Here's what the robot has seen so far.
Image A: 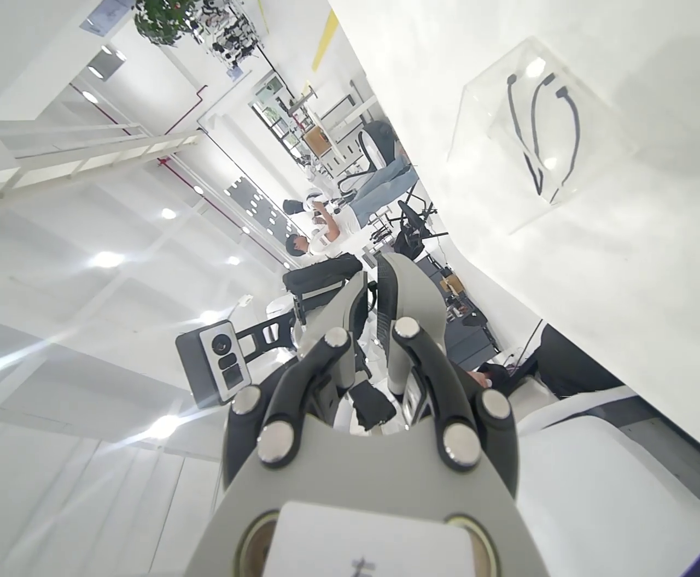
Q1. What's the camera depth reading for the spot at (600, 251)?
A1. Around 0.6 ft.

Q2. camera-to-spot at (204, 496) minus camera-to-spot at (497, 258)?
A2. 9.3 ft behind.

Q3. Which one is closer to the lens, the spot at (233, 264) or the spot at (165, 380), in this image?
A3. The spot at (165, 380) is closest.

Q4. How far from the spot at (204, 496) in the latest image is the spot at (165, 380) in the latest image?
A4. Best guess: 5.3 ft.

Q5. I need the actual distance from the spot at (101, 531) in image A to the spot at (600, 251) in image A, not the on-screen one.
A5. I get 16.6 ft.

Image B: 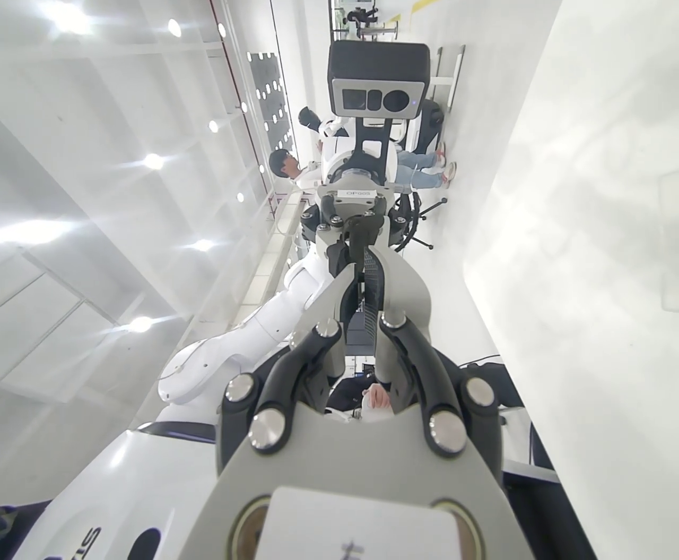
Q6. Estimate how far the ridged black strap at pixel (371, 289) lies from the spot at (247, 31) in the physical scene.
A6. About 21.8 ft.

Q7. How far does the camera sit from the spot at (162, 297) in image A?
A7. The camera is 12.6 ft from the spot at (162, 297) in image A.

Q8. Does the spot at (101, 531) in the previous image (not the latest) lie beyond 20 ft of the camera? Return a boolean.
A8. false

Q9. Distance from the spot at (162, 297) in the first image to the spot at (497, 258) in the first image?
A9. Straight line: 16.2 ft.

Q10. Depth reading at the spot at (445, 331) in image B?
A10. Approximately 7.8 ft.

